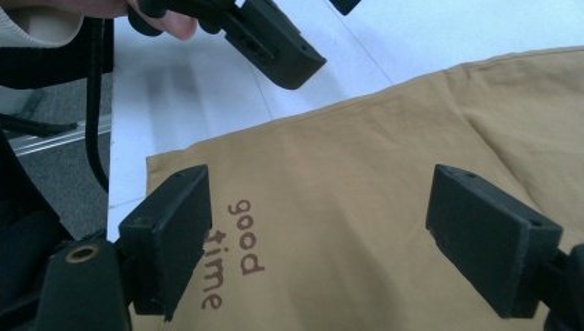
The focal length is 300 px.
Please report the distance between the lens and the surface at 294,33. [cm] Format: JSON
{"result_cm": 12.1}
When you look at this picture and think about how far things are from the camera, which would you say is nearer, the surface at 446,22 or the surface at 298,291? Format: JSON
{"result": "surface at 298,291"}
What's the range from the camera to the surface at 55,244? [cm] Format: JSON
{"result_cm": 25.6}
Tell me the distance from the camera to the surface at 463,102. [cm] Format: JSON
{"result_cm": 20.4}
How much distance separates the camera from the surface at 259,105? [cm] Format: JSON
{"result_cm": 21.4}
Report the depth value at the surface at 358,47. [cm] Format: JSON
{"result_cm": 24.8}
